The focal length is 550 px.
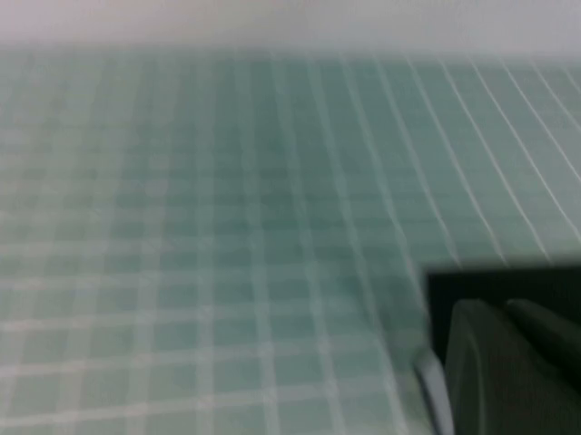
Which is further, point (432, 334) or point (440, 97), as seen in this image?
point (440, 97)

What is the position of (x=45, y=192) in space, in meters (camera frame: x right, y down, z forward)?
(-0.223, -0.030, 0.512)

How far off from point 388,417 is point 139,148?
0.354 m

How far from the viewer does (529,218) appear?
1.787 feet

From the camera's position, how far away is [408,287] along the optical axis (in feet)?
1.558

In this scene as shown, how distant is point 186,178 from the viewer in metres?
0.540

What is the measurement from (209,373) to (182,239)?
131 mm

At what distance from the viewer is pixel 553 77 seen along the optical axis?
2.371 ft

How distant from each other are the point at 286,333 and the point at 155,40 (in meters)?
0.441

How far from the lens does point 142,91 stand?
625mm

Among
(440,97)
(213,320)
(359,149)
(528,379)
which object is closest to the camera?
(528,379)

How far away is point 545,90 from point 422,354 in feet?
1.453

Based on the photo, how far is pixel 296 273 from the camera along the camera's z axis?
0.474m

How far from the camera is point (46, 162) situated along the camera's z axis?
0.537m

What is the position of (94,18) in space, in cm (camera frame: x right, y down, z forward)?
(-23.0, -24.8, 66.2)

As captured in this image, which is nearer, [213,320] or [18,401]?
[18,401]

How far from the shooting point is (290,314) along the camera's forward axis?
17.55 inches

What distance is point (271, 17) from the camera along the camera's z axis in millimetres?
681

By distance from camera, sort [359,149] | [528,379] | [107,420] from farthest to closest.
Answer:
[359,149]
[107,420]
[528,379]

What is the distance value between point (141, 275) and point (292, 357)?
144 millimetres

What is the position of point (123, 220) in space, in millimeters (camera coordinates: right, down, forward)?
(-148, -4, 496)

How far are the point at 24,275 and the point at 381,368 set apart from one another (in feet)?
0.969

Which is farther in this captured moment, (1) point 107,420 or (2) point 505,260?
(2) point 505,260
